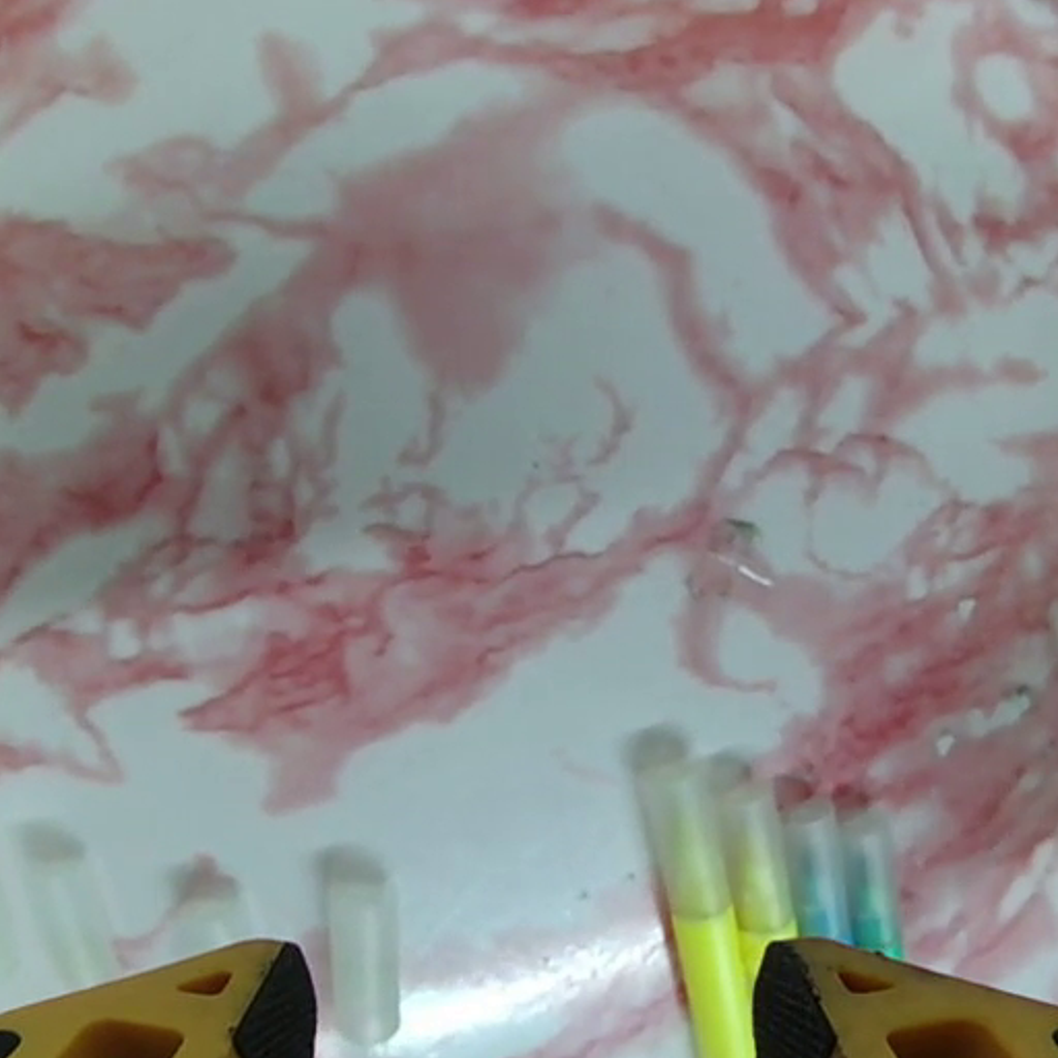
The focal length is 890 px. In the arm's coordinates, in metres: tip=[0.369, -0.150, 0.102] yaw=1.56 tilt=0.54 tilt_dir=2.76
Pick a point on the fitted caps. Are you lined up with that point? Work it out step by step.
Fitted caps: at (682, 804)
Spot straight below the gripper: (449, 787)
Error right in the image ≈ 0.051 m
Error up in the image ≈ -0.004 m
Image right, in the arm's axes = (cos(yaw), sin(yaw)) = (cos(1.56), sin(1.56)) = (0.011, 1.000)
Image up, in the arm's axes = (-sin(yaw), cos(yaw)) = (-1.000, 0.011)
Move = error right × image right + error up × image up = 0.051 × (0.011, 1.000) + (-0.004) × (-1.000, 0.011) = (0.005, 0.051) m
New position = tip + move = (0.369, -0.150) + (0.005, 0.051) = (0.374, -0.099) m
Distance to move = √(0.005² + 0.051²) = 0.051 m
Lined up (within 0.02 m)? 0.051 ≥ 0.02, so no
